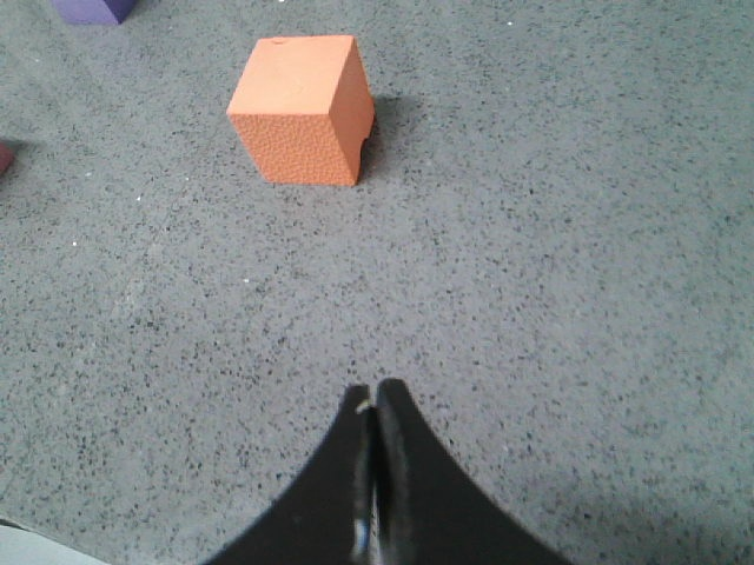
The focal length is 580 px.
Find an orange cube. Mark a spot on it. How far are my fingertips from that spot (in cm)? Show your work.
Where the fingertips would meet: pixel (388, 427), depth ≈ 11.7 cm
Orange cube: pixel (302, 106), depth ≈ 30.6 cm
Ahead = object depth - fingertip depth = 30.6 - 11.7 = 18.9 cm
Right of the fingertips ≈ -4.0 cm
Down from the fingertips ≈ -11.7 cm
Distance = sqrt(ahead^2 + right^2 + down^2) = sqrt(18.9^2 + (-4.0)^2 + (-11.7)^2) = 22.6 cm
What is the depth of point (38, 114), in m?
0.450
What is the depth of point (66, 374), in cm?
31.8
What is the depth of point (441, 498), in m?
0.074
